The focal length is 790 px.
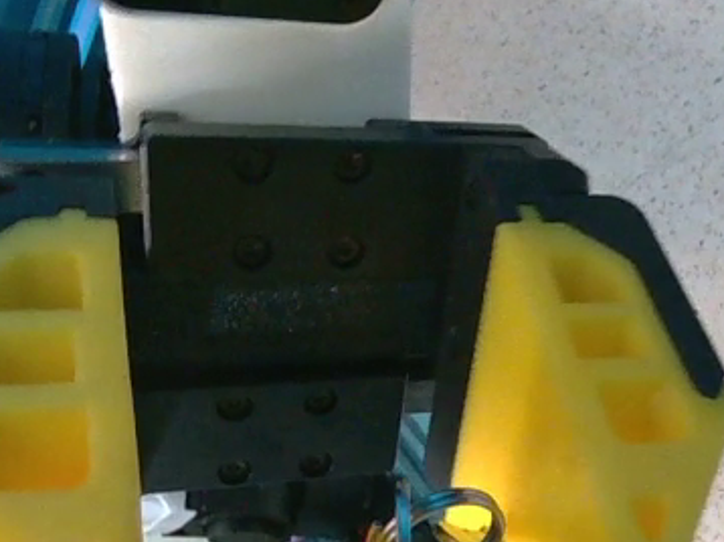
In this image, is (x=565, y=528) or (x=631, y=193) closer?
(x=565, y=528)

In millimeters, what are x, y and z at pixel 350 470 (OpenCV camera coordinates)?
(-2, 40, 155)

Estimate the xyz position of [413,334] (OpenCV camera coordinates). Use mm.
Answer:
(10, 12, 147)

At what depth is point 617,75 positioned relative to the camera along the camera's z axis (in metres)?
0.470

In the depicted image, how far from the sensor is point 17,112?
0.618 ft

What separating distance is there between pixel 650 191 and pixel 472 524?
13.91 inches

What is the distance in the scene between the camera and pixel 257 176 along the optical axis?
12.7 centimetres

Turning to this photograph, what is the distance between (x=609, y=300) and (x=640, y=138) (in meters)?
0.363

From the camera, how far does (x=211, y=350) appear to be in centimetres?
13.9

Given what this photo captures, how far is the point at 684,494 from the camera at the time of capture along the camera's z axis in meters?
0.088

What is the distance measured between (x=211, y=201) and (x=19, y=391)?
0.050 metres

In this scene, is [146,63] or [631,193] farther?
[631,193]

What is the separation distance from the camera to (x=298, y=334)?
0.465 ft

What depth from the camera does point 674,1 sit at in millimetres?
450

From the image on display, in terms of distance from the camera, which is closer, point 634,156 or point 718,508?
point 718,508

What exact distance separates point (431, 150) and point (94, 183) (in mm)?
52

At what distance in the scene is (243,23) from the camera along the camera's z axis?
0.122 metres
